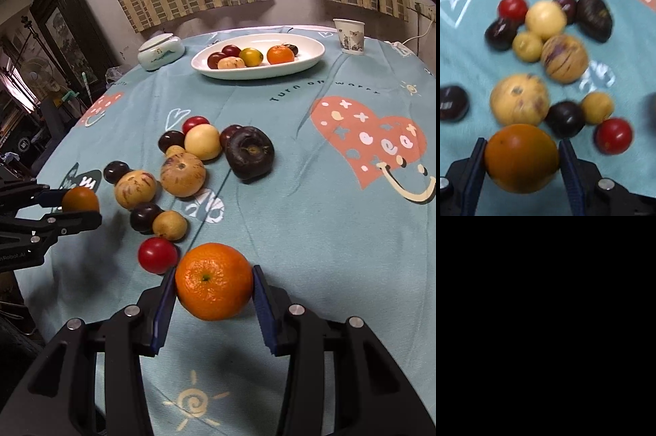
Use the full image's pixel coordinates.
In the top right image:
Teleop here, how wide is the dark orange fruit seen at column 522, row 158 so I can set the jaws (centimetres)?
3.8 cm
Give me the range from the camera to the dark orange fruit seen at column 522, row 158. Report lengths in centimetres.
9.8 cm
